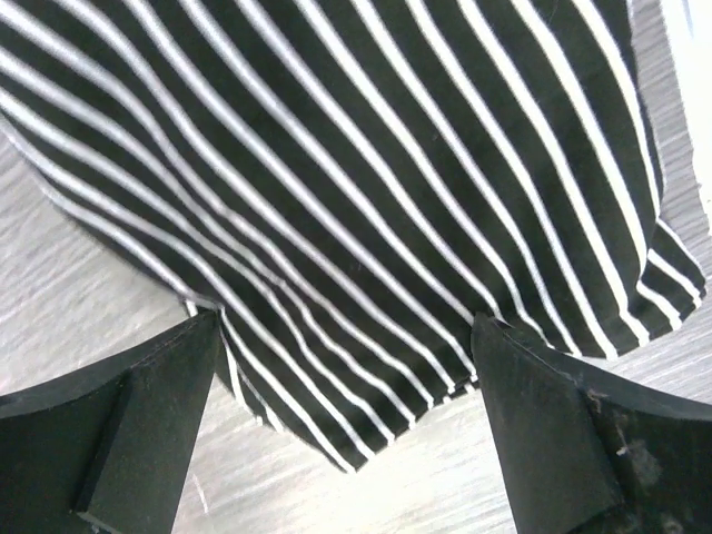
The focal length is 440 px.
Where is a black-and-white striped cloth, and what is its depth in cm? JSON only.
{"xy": [356, 167], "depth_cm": 12.4}
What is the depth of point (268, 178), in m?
0.12
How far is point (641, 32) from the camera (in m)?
0.11
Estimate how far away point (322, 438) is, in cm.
16.5
